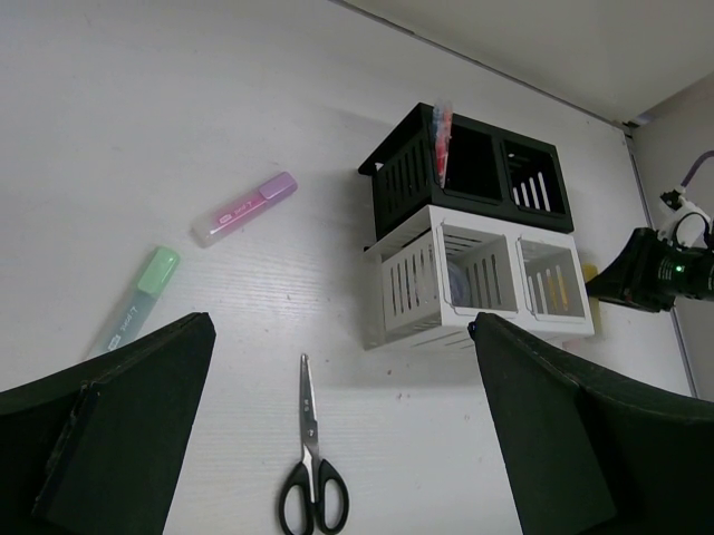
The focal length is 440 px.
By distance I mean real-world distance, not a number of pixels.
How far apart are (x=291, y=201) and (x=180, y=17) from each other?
9.20 inches

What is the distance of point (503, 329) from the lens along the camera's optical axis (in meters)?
0.125

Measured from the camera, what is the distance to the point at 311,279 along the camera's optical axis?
445mm

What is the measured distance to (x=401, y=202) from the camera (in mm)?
440

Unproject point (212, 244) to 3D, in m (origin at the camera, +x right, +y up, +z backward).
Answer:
(-0.138, 0.027, -0.408)

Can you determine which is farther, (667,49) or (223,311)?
(667,49)

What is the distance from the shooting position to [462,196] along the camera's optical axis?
39.5 centimetres

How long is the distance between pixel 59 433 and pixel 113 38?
18.65 inches

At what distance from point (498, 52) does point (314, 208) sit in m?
0.462

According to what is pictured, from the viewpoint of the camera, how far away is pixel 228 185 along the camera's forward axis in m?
0.434

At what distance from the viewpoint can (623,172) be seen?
2.659 ft

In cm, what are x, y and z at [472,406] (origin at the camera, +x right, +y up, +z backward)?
(12.7, -14.9, -49.0)

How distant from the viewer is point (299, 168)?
0.479 m

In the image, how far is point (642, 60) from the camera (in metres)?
0.719

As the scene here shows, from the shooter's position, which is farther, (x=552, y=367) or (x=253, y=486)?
(x=253, y=486)

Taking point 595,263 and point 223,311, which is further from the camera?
point 595,263

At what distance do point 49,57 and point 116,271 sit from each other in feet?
0.687
